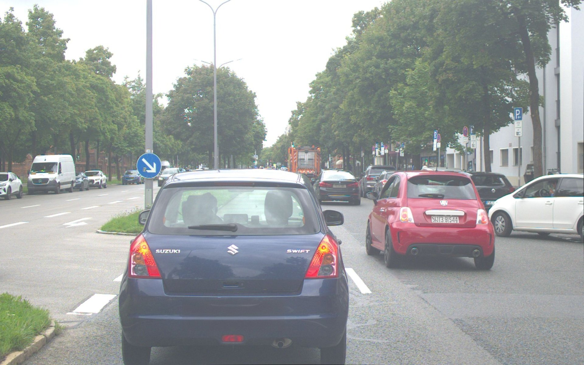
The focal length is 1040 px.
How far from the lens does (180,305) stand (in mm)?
7124

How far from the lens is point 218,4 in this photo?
5429cm

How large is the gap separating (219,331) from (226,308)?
0.17 m

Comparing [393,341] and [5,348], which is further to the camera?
[393,341]

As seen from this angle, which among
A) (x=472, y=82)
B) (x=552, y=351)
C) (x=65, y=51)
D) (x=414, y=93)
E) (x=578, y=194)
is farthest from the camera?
(x=65, y=51)

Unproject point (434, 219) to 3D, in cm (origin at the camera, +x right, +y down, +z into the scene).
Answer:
(204, 57, 1467)

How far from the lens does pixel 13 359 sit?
302 inches

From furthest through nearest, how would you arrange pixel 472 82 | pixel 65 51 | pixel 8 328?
pixel 65 51, pixel 472 82, pixel 8 328

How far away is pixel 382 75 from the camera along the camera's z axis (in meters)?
57.2

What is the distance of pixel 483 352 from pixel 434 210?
6170 mm

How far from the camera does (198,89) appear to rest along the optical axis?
246 feet

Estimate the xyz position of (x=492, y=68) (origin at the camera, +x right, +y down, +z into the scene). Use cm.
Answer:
(750, -406, 3857)

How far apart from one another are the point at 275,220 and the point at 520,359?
2484 millimetres

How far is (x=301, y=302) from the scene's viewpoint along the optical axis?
7.13 metres

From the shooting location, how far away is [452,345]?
903cm

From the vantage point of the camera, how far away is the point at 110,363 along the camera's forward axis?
7245 millimetres

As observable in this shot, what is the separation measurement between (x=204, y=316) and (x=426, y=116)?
44.9 m

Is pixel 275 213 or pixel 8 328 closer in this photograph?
pixel 275 213

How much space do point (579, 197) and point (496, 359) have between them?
14.6m

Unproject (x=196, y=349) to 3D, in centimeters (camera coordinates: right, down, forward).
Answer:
(-64, 115, 708)

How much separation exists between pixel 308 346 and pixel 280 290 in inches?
16.8

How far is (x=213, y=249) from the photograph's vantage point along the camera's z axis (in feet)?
23.6

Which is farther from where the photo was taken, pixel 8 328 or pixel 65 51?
pixel 65 51
